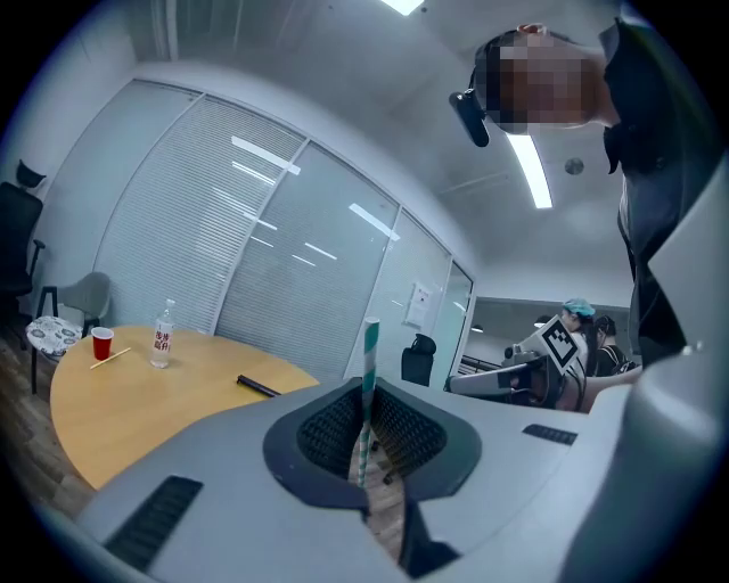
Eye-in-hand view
Question: The surface at (x=343, y=265) is how far from the camera?
Answer: It's about 1.39 meters away.

Question: Need the closer of the surface at (x=336, y=181) and the surface at (x=437, y=161) to the camera.
Answer: Closer: the surface at (x=336, y=181)

Question: Let me check the distance from the surface at (x=299, y=351) to the surface at (x=343, y=265).
Answer: I get 0.76 meters.

Question: In this picture, how far from the camera is the surface at (x=431, y=272)?
Answer: Somewhere near 2.01 meters.

Question: Is the surface at (x=286, y=350) at less than 2 meters from the camera? (yes/no)
Answer: yes

Question: Range to the surface at (x=299, y=351)?
Answer: I'd say 1.24 meters.

